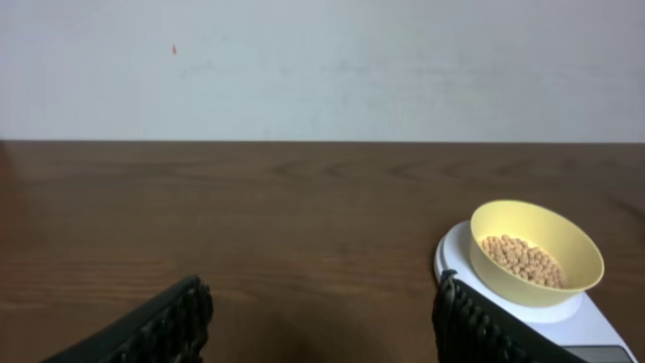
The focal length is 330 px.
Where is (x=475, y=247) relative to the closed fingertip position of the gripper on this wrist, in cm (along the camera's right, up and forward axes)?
(14.7, -3.0, 22.2)

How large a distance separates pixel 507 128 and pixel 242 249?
551mm

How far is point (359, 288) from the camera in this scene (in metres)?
0.367

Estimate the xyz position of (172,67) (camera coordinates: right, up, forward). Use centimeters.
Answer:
(-25.5, 19.2, 54.4)

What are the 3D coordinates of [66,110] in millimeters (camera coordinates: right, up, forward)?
(-463, 128, 578)

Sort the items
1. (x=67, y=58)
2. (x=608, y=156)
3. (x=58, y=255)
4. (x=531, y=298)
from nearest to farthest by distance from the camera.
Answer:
1. (x=531, y=298)
2. (x=58, y=255)
3. (x=67, y=58)
4. (x=608, y=156)

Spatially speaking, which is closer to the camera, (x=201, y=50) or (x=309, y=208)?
(x=309, y=208)

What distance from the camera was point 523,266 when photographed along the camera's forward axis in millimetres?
328

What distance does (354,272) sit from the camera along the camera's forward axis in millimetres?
385

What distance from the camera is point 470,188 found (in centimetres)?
53.0

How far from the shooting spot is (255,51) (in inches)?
21.14

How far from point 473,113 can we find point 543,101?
0.436 feet

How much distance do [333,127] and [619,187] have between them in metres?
0.503

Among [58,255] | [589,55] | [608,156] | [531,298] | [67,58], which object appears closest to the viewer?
[531,298]

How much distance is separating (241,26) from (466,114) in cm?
42.9

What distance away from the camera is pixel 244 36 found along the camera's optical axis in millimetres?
523

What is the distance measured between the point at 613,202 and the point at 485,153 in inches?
8.11

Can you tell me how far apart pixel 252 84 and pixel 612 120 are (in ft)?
2.296

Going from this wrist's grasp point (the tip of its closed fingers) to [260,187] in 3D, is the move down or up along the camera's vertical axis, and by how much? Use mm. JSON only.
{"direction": "up", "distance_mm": 26}

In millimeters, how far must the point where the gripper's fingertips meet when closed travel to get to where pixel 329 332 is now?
256

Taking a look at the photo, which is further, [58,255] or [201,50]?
[201,50]

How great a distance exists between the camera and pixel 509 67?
0.570 meters

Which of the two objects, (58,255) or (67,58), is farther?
(67,58)

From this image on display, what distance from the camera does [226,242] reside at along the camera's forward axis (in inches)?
16.36

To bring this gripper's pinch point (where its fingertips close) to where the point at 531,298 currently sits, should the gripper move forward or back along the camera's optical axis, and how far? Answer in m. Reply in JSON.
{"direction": "forward", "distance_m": 0.199}

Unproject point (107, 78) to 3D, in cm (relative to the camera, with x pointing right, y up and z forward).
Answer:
(-37.0, 17.6, 55.0)

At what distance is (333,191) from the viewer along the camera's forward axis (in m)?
0.511
